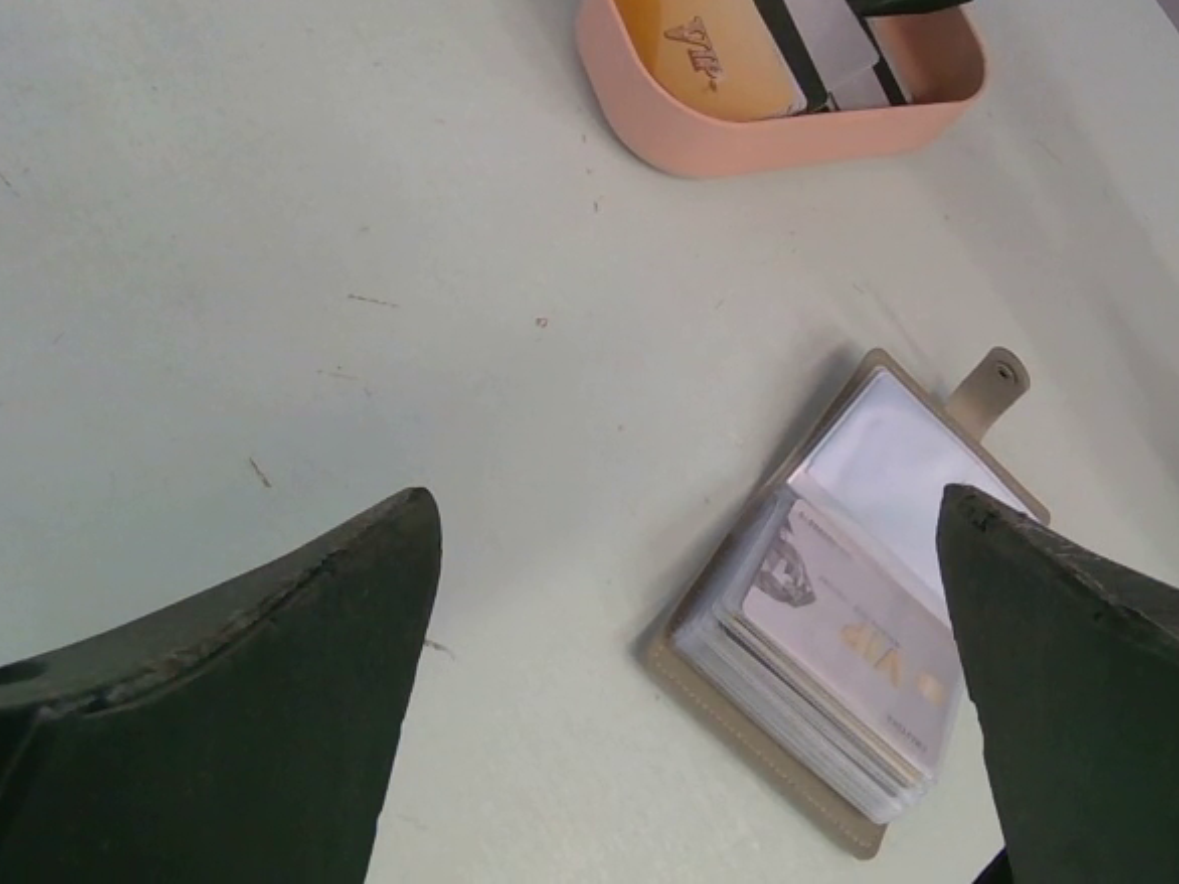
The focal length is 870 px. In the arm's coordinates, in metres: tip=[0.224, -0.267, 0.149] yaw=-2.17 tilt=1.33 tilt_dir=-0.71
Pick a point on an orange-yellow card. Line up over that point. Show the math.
Orange-yellow card: pixel (701, 37)
Where the gripper would land: (503, 632)
Offset right in the picture ≈ 0.051 m
Offset up in the picture ≈ 0.232 m
Picture right, in the arm's axes = (cos(yaw), sin(yaw)) = (cos(-2.17), sin(-2.17)) = (-0.564, -0.826)
Picture up, in the arm's axes = (-sin(yaw), cos(yaw)) = (0.826, -0.564)
Move = offset right * picture right + offset up * picture up = 0.051 * (-0.564, -0.826) + 0.232 * (0.826, -0.564) = (0.163, -0.173) m
Target = tip + move = (0.224, -0.267) + (0.163, -0.173) = (0.387, -0.440) m
Length of the move = sqrt(0.163^2 + (-0.173)^2) = 0.238 m
Lined up already (within 0.02 m)? 0.238 >= 0.02, so no
